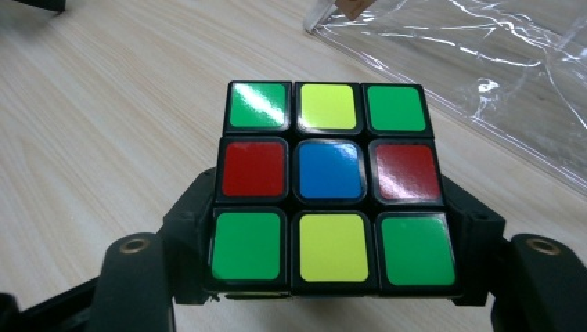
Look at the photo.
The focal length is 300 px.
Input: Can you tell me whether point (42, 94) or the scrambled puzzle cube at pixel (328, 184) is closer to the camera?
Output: scrambled puzzle cube at pixel (328, 184)
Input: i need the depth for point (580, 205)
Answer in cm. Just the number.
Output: 15.1
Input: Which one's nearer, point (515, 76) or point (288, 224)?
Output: point (288, 224)
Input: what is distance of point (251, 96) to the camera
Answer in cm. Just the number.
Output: 7.3
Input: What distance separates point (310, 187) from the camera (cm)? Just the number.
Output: 6.3
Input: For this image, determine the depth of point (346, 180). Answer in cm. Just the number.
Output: 6.4
